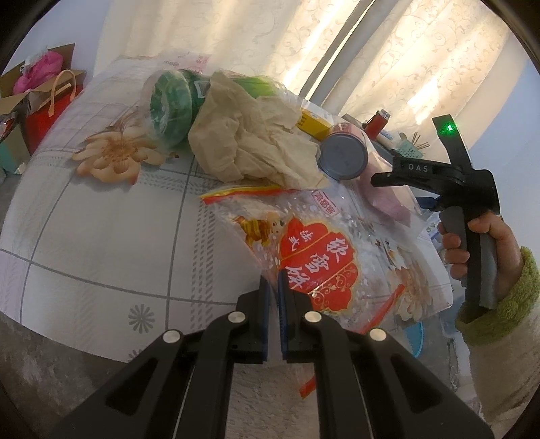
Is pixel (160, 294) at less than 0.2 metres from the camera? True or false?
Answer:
True
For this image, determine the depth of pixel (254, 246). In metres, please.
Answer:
Depth: 0.131 metres.
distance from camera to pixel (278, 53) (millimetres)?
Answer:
It's about 755 millimetres away.
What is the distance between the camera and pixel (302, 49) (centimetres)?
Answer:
It's about 75.4 centimetres away.
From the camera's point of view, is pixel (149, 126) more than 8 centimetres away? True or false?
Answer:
True
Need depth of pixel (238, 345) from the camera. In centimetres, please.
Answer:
Around 6.6 centimetres.
